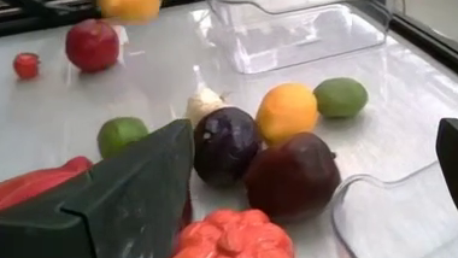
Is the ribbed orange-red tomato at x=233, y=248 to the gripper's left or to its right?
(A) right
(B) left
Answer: (B)
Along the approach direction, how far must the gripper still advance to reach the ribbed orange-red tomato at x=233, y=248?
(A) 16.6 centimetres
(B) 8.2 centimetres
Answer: (B)
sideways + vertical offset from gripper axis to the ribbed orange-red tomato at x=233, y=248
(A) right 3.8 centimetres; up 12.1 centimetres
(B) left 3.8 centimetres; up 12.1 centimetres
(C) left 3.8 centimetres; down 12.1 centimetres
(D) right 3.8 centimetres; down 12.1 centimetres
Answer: (C)
